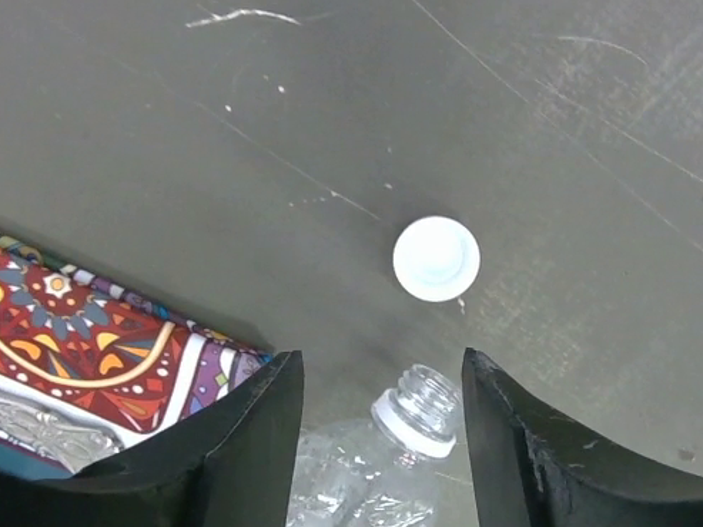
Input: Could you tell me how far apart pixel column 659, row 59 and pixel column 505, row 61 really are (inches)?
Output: 2.1 inches
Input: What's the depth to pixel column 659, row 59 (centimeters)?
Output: 19.5 centimeters
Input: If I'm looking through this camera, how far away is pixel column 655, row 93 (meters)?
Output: 0.197 meters
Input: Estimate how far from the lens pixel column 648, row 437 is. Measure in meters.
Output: 0.222 meters
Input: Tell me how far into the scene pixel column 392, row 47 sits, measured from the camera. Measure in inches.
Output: 8.0 inches
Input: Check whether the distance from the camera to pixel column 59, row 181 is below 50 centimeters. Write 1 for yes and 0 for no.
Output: 1
